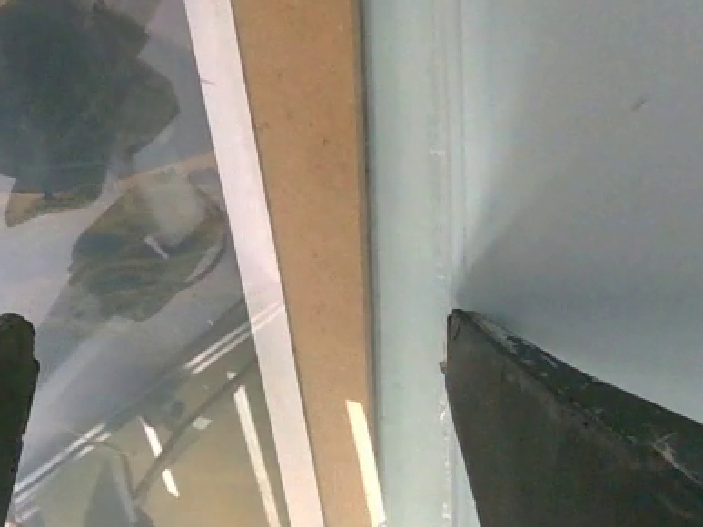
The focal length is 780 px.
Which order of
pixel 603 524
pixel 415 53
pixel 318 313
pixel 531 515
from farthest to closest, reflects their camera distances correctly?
pixel 318 313 → pixel 415 53 → pixel 531 515 → pixel 603 524

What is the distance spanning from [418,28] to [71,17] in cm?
8.9

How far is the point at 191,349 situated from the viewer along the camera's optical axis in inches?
8.05

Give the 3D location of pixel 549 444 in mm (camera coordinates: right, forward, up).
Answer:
(25, 104, -23)

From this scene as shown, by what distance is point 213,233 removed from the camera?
0.178m

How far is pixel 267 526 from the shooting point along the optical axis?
0.223 meters

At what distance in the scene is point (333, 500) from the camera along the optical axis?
0.655 feet

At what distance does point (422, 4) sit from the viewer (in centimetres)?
12.6

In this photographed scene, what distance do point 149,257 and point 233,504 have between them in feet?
0.264

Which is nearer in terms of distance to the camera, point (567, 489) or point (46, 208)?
point (567, 489)

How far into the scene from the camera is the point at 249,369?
0.636ft

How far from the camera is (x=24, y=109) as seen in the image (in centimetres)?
19.9

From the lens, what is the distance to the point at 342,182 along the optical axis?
151 mm

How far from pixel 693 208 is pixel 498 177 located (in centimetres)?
2.9

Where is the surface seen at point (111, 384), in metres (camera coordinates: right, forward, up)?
(-0.075, 0.238, -0.038)

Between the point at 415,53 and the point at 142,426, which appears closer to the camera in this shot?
the point at 415,53

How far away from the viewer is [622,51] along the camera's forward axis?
11.4 centimetres

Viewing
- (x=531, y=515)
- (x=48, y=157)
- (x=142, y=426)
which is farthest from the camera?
(x=142, y=426)

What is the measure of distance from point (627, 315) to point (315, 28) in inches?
2.80

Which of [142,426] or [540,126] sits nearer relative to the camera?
[540,126]

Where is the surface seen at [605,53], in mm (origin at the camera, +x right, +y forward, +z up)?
(35, 115, 30)

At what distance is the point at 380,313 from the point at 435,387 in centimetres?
1.9
